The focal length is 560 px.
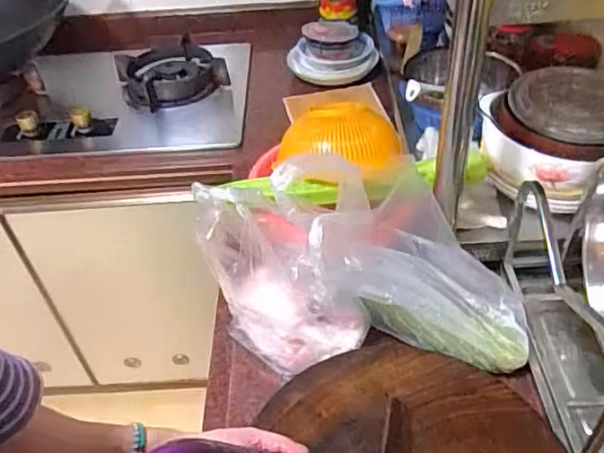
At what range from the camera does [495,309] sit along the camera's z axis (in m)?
0.664

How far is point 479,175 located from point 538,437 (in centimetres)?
34.1

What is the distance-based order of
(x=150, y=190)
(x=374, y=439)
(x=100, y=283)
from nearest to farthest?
(x=374, y=439) → (x=150, y=190) → (x=100, y=283)

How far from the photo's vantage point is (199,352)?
4.623 ft

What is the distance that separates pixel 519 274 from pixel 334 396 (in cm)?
32.3

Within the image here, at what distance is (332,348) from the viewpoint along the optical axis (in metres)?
0.671

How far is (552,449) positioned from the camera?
575mm

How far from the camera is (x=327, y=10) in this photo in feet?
4.244

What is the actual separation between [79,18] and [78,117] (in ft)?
1.299

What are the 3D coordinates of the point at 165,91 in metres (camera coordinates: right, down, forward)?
(-0.283, -0.279, 1.175)

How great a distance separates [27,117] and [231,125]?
0.380 metres

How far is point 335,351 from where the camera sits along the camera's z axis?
672mm

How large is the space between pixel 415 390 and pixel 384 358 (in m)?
0.051

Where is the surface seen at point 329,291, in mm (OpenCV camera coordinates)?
(32, 76, 650)

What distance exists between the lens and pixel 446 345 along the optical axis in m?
0.672

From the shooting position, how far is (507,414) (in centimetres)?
60.6

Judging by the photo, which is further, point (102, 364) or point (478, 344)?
point (102, 364)

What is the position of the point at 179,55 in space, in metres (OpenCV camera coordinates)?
(-0.266, -0.371, 1.228)

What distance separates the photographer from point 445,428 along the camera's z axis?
598 mm

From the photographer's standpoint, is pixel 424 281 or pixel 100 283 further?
pixel 100 283

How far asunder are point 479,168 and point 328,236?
0.269 metres

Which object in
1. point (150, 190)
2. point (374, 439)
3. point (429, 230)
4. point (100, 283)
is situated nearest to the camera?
point (374, 439)

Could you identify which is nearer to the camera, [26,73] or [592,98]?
[592,98]
